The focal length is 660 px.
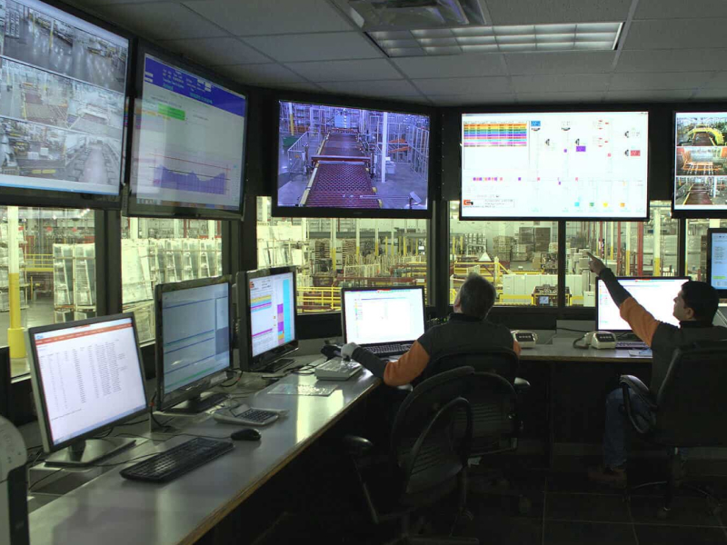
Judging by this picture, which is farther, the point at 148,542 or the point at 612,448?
the point at 612,448

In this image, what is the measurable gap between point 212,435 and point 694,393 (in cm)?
224

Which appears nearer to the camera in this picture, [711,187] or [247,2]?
[247,2]

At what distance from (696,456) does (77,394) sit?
3773mm

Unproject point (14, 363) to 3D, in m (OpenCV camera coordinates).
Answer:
(-1.26, 0.33, 2.43)

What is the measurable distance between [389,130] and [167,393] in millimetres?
2588

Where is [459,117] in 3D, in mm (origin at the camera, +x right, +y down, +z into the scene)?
(690, -1114, 4702)

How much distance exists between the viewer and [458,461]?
8.94ft

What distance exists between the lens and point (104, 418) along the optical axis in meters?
2.09

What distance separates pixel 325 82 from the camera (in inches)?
159

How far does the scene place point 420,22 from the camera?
9.54ft

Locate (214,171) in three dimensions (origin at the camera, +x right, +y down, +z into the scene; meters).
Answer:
(-0.80, -0.54, 3.56)

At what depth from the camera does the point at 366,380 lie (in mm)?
3253

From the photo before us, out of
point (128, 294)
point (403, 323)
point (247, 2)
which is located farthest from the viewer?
point (403, 323)

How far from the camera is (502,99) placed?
4.47m

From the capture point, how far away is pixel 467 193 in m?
4.63

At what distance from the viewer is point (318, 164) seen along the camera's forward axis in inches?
167

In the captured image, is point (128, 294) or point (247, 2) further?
point (128, 294)

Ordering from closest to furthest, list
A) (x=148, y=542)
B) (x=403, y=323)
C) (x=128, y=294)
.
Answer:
1. (x=148, y=542)
2. (x=128, y=294)
3. (x=403, y=323)

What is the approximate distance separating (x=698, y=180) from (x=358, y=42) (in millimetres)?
2717

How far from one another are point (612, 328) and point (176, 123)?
2.93m

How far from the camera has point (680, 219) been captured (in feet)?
15.1

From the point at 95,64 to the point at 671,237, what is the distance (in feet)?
12.6
